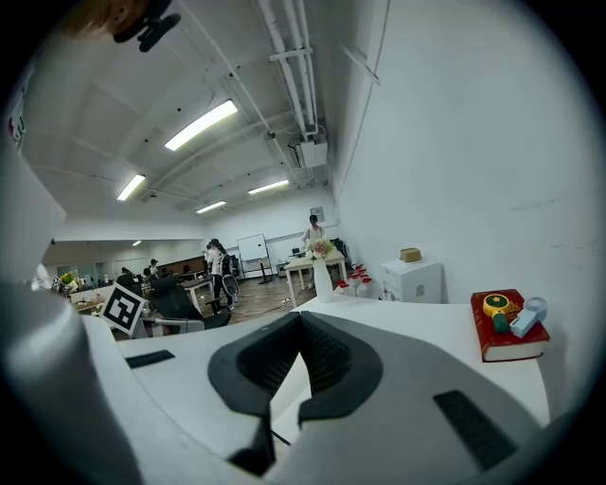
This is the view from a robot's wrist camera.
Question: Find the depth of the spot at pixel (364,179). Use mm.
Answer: 1685 mm

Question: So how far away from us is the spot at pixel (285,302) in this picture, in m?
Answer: 2.827 m

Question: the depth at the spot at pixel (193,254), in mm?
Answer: 5753 mm

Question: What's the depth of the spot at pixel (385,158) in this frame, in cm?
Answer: 101.6 cm

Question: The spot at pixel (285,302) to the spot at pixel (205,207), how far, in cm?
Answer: 432.8 cm

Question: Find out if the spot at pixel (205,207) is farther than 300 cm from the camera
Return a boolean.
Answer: true

